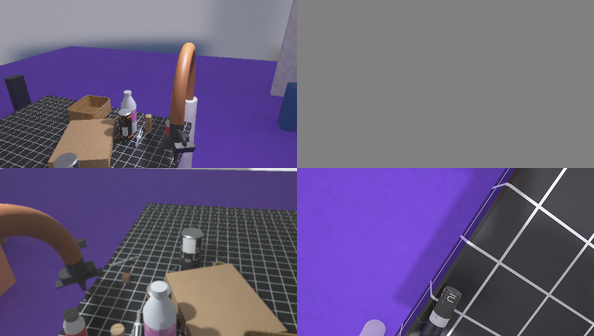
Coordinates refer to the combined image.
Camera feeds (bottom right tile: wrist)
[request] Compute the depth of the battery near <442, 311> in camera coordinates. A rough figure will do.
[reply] 5 in
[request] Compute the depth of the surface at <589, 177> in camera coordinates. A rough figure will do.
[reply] 5 in
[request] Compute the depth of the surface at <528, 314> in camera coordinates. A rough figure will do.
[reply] 5 in
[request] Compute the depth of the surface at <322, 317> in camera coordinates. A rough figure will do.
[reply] 36 in
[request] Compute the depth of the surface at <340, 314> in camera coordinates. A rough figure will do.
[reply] 36 in
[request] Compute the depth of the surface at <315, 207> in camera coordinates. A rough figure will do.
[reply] 33 in
